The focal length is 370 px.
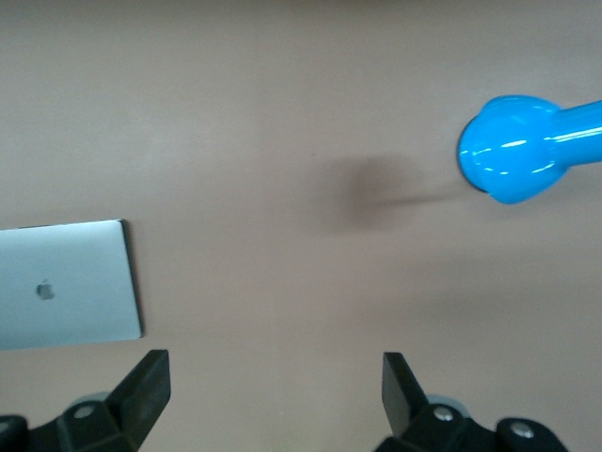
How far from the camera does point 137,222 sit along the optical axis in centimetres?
61.7

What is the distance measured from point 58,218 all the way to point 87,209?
0.172ft

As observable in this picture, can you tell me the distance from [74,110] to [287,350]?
1.777 feet

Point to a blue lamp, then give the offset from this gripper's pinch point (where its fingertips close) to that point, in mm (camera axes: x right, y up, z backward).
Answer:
[517,160], offset (231, 128, -206)

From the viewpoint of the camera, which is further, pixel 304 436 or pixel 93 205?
pixel 304 436

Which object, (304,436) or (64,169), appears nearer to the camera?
(64,169)

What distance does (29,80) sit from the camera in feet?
1.932

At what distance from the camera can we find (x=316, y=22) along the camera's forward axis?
58.0cm

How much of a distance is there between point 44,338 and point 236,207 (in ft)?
1.350

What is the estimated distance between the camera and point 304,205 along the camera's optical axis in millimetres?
615

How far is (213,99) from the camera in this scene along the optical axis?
1.948ft

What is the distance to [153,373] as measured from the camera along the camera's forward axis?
0.134 meters

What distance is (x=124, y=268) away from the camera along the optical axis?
61.8cm

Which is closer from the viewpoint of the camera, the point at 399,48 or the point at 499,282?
the point at 399,48

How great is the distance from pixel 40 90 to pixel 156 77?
0.192 m

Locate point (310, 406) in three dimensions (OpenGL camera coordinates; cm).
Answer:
(1.4, -32.5, -65.9)

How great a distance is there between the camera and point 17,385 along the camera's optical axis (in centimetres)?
65.2

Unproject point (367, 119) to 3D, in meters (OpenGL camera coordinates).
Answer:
(0.105, 0.178, -0.598)
